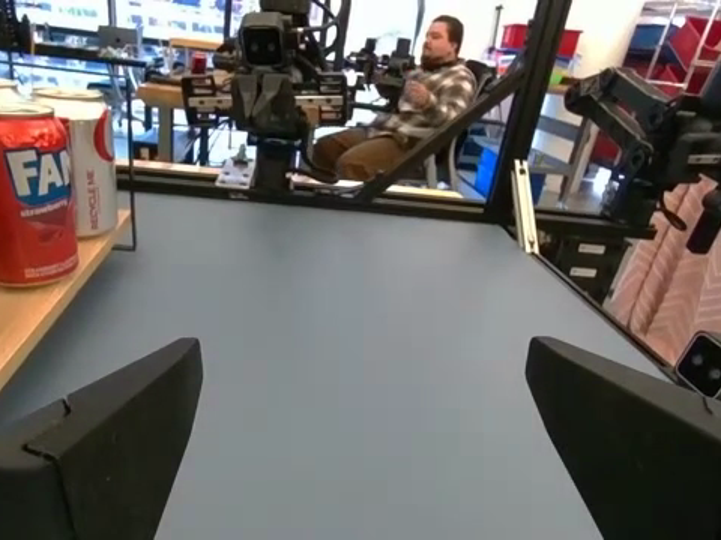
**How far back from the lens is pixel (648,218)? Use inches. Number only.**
33.7

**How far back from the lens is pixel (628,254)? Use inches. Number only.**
38.2

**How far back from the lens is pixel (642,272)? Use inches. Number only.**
97.0

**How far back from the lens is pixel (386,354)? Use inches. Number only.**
16.5

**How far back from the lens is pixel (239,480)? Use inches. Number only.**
10.7

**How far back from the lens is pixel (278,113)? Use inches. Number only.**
21.5

